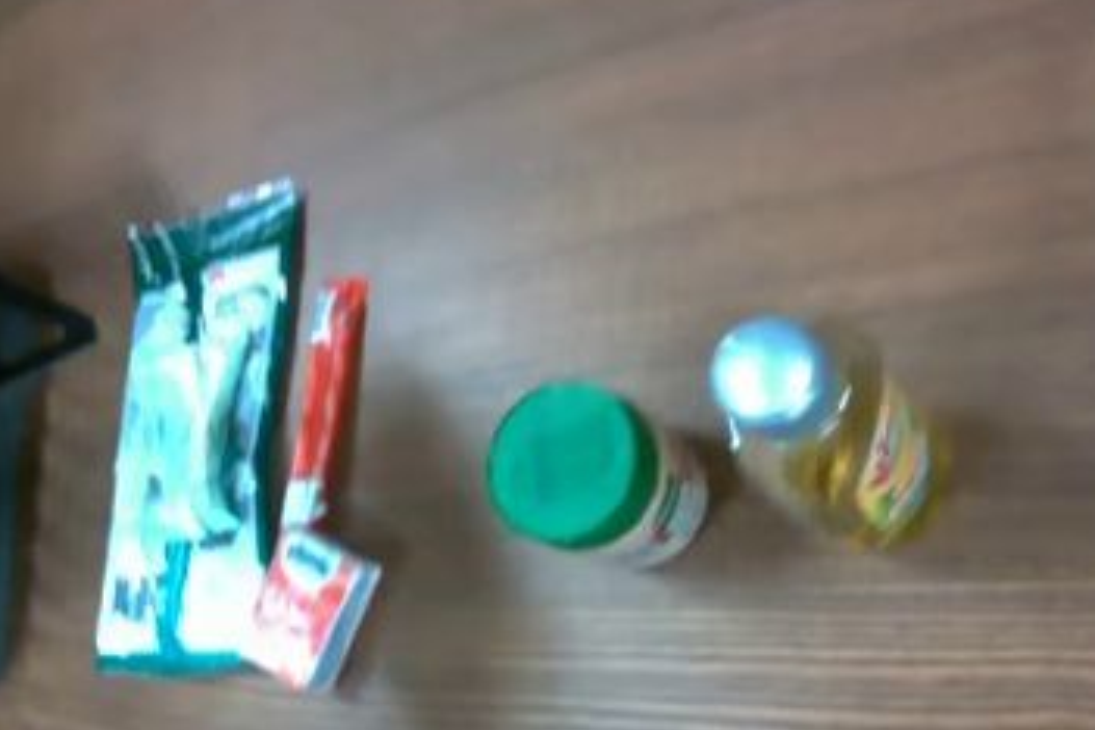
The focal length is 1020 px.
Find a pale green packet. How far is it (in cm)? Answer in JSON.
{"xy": [216, 263], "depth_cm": 63.3}
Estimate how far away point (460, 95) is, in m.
0.567
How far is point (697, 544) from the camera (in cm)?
44.8
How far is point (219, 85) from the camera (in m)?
0.682
